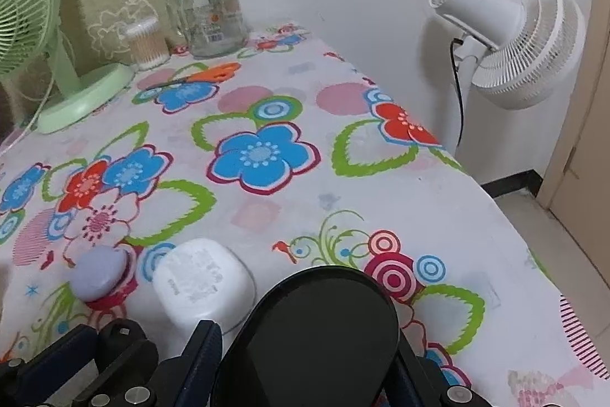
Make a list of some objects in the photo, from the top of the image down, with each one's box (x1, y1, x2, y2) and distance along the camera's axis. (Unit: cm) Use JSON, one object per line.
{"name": "cotton swab container", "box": [124, 15, 170, 70], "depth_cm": 40.8}
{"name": "white round container", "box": [153, 238, 255, 339], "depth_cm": 15.5}

